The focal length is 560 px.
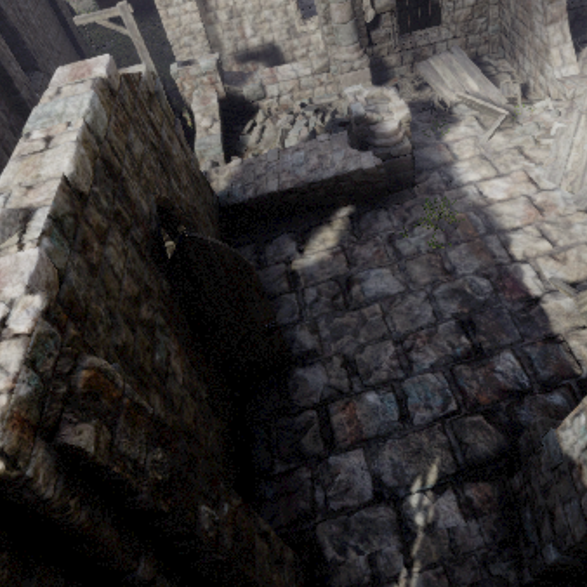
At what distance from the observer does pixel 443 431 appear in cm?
932

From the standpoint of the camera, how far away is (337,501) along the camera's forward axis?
9.13 metres

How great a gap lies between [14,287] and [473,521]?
6.87 meters

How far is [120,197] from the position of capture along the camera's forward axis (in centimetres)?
716

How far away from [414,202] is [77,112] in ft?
27.8

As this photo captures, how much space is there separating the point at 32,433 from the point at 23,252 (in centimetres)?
160

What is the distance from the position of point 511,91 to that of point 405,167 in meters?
4.53

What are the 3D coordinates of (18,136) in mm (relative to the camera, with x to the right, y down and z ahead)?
(-7824, -4680, 16841)

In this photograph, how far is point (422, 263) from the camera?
11762mm

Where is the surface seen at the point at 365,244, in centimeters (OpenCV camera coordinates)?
(170, -118, 1260)

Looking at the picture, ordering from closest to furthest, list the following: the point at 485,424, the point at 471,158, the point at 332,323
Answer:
the point at 485,424
the point at 332,323
the point at 471,158

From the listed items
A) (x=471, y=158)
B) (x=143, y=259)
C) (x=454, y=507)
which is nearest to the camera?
(x=143, y=259)

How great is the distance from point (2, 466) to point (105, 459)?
2.71 feet

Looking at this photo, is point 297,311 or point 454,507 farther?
point 297,311

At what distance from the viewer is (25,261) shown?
190 inches

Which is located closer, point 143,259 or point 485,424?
point 143,259

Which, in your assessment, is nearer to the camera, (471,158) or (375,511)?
(375,511)

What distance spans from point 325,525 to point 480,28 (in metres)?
15.1

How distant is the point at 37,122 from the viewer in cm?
667

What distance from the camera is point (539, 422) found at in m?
8.17

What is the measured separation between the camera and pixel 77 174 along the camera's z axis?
5925mm

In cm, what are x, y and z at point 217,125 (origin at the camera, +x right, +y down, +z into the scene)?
(-215, -497, 1616)

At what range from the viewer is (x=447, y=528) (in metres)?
8.41
